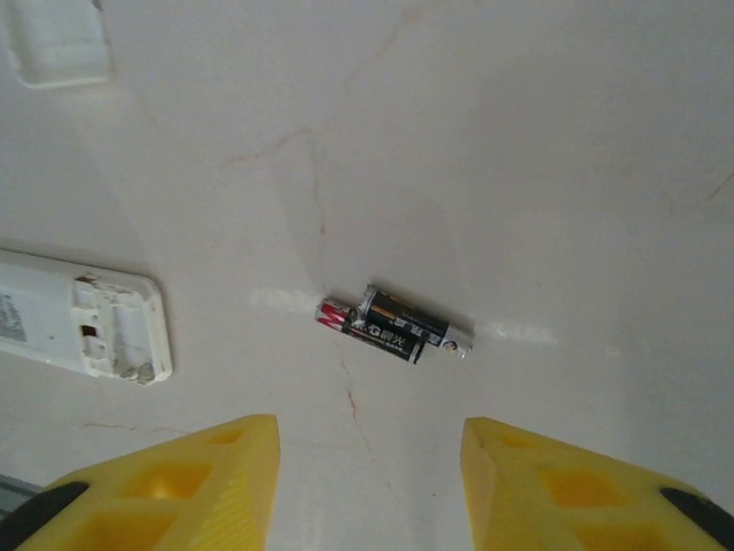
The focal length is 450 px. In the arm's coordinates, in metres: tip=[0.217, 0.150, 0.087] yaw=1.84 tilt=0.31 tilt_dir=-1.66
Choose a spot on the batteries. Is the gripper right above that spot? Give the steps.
Batteries: pixel (396, 323)
Spot straight below the gripper: (432, 295)
Gap right in the picture ~ -0.011 m
Gap up in the picture ~ -0.008 m
Picture right, in the arm's axes = (cos(yaw), sin(yaw)) = (cos(1.84), sin(1.84)) = (-0.266, 0.964)
Picture up, in the arm's axes = (-sin(yaw), cos(yaw)) = (-0.964, -0.266)
Move = gap right * picture right + gap up * picture up = -0.011 * (-0.266, 0.964) + (-0.008) * (-0.964, -0.266) = (0.011, -0.008) m
Target = tip + move = (0.217, 0.150) + (0.011, -0.008) = (0.228, 0.142) m
Length of the move = sqrt(0.011**2 + (-0.008)**2) = 0.014 m
Lined up (within 0.02 m)? 0.014 < 0.02, so yes
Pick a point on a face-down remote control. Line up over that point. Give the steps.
Face-down remote control: pixel (79, 328)
Spot straight below the gripper: (432, 295)
Gap right in the picture ~ -0.157 m
Gap up in the picture ~ -0.030 m
Picture right, in the arm's axes = (cos(yaw), sin(yaw)) = (cos(1.84), sin(1.84)) = (-0.266, 0.964)
Picture up, in the arm's axes = (-sin(yaw), cos(yaw)) = (-0.964, -0.266)
Move = gap right * picture right + gap up * picture up = -0.157 * (-0.266, 0.964) + (-0.030) * (-0.964, -0.266) = (0.071, -0.143) m
Target = tip + move = (0.217, 0.150) + (0.071, -0.143) = (0.288, 0.007) m
Length of the move = sqrt(0.071**2 + (-0.143)**2) = 0.160 m
Lined up before the move (within 0.02 m)? 0.160 >= 0.02, so no
